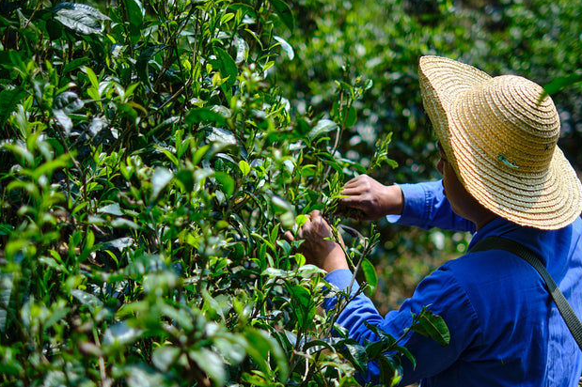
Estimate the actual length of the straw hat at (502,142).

1.4 feet

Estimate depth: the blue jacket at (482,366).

6.1 feet

